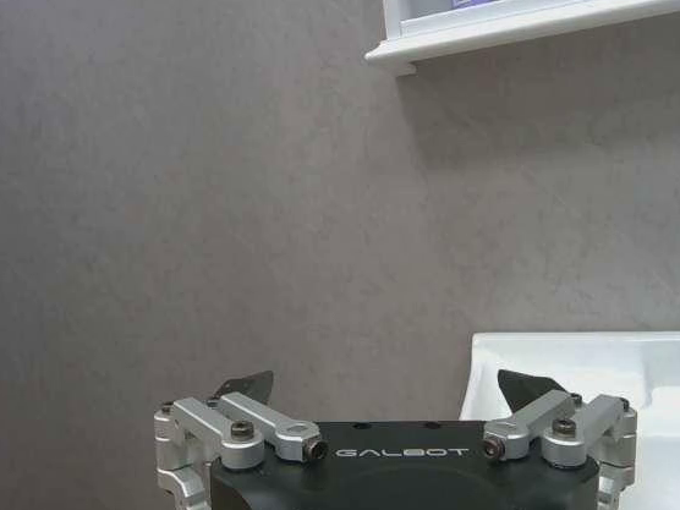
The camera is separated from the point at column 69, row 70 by 823 millimetres.
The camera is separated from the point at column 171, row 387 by 912 millimetres.
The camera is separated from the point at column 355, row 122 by 674 millimetres.
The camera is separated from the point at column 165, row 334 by 887 millimetres.
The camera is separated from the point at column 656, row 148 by 553 millimetres.
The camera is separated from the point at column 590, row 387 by 583 millimetres.
